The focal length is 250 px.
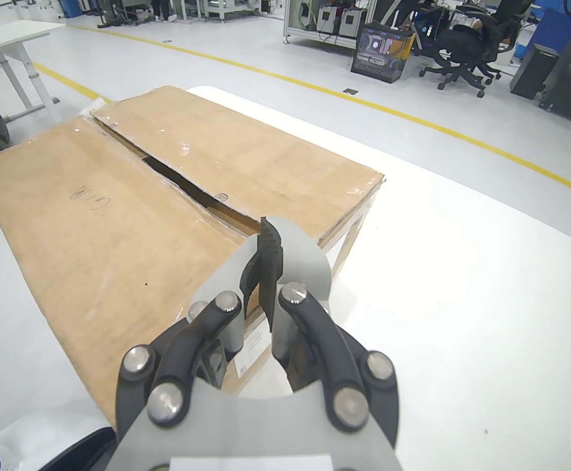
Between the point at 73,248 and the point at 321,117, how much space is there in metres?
2.09

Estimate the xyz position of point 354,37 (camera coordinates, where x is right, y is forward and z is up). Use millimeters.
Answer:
(818, 2943, 2380)

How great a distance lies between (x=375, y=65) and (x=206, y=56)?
1.92 m

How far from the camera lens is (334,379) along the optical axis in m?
0.06

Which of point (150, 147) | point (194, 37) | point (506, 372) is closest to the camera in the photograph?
point (150, 147)

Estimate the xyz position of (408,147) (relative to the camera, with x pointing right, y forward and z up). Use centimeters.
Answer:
(85.6, 180.2, 62.2)

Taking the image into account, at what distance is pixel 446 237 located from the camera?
15.76 inches

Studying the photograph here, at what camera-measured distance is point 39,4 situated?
12.191ft

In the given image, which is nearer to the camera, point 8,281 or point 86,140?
point 86,140

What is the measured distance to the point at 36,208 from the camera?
0.531ft

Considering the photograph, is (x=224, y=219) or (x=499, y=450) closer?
(x=224, y=219)

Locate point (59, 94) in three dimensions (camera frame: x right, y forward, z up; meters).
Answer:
(-1.962, 1.859, 1.230)

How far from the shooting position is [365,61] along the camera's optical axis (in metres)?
2.64

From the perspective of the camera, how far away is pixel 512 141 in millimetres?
2071

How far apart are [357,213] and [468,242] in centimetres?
30.7

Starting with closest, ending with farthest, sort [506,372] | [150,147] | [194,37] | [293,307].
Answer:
[293,307], [150,147], [506,372], [194,37]

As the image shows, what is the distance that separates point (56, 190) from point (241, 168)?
0.489ft

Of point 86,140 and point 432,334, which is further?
point 432,334

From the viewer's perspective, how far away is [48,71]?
2.21 metres

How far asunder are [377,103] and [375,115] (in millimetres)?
251

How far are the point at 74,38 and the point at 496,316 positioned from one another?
5288 millimetres

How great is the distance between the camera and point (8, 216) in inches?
6.10

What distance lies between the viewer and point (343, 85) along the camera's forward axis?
2.45 metres
